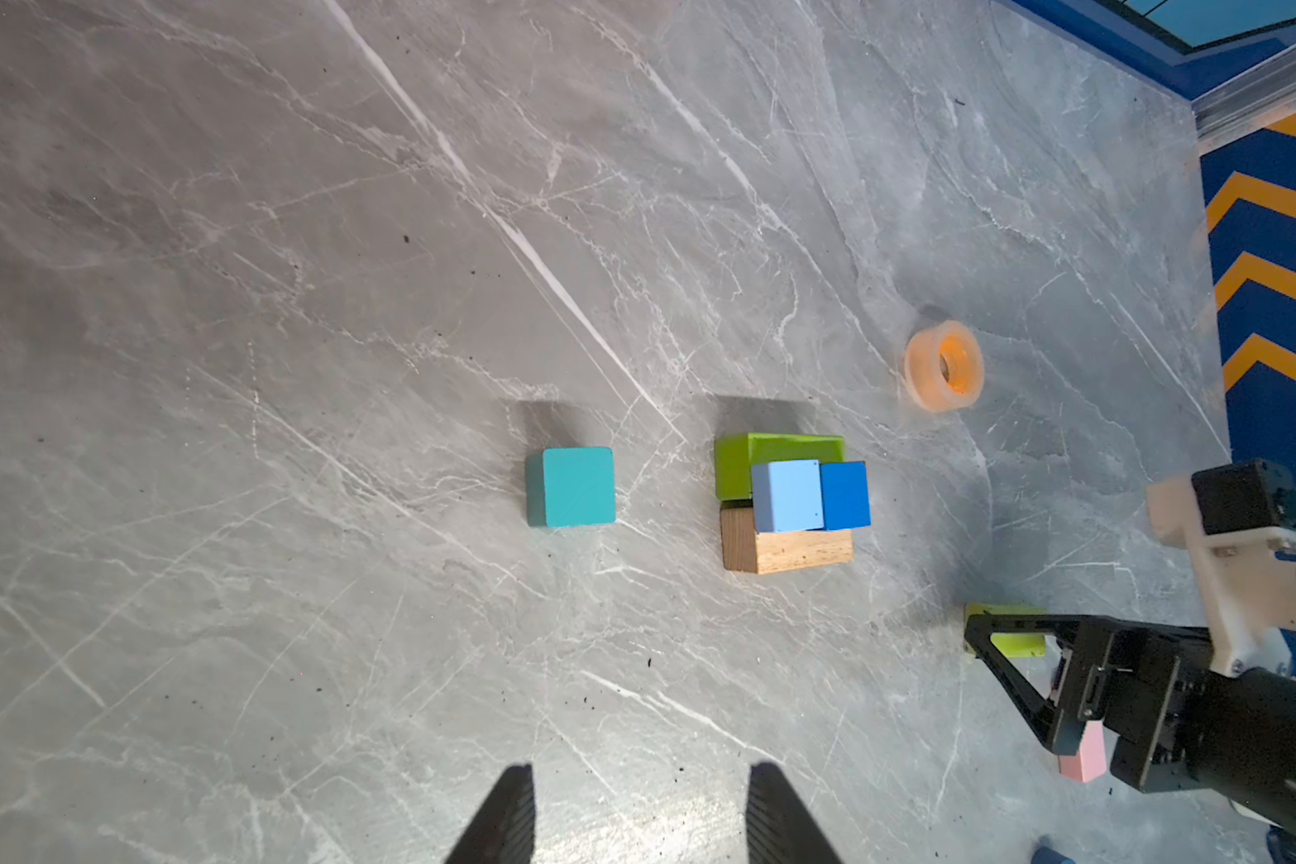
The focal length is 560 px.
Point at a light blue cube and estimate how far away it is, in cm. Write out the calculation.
Location: (786, 484)
Edges: (752, 499), (821, 494)
Apparent size = sqrt((821 - 752)**2 + (499 - 494)**2) = 69 px
Physical size ~ 3.3 cm
Depth = focal length * physical size / apparent size = 560 * 3.3 / 69 = 26.8 cm
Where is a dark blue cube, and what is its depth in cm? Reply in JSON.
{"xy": [847, 512], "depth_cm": 26.5}
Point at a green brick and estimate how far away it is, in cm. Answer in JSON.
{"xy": [742, 450], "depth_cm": 26.6}
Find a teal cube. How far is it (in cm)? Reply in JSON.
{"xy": [571, 491], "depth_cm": 22.3}
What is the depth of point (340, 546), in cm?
21.4
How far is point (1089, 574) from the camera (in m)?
0.42
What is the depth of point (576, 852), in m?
0.24
